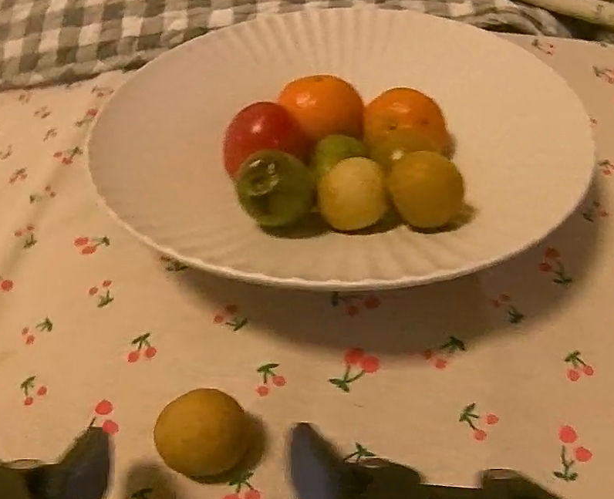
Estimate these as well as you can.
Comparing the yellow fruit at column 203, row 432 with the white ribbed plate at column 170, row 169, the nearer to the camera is the yellow fruit.
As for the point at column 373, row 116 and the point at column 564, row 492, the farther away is the point at column 373, row 116.
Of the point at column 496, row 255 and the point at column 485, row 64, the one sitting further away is the point at column 485, row 64.
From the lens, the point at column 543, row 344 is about 19 cm away.
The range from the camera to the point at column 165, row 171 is 24 cm.
